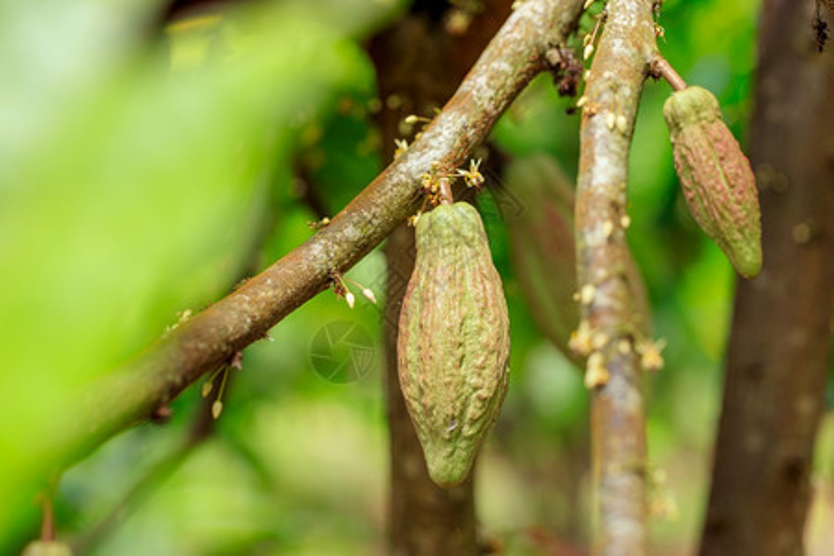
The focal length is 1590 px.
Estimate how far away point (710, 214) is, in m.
0.705
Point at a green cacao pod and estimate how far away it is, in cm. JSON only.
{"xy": [453, 340], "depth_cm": 67.4}
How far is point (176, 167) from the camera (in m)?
0.387
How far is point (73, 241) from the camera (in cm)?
38.3
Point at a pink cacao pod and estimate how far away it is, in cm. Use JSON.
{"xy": [716, 176], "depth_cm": 70.2}
